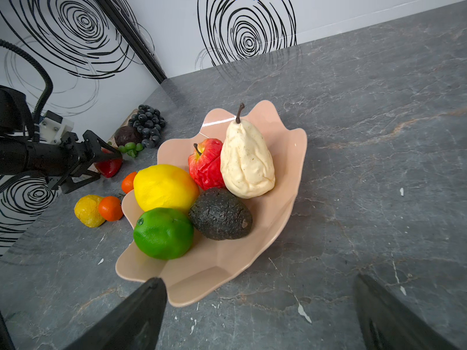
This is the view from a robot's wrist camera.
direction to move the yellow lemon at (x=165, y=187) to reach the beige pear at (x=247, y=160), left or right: right
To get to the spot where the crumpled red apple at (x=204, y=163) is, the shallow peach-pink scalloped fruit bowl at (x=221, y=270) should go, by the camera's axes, 3 centimetres left, 10 centimetres up and 5 centimetres forward.
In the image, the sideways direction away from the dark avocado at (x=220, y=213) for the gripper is right.
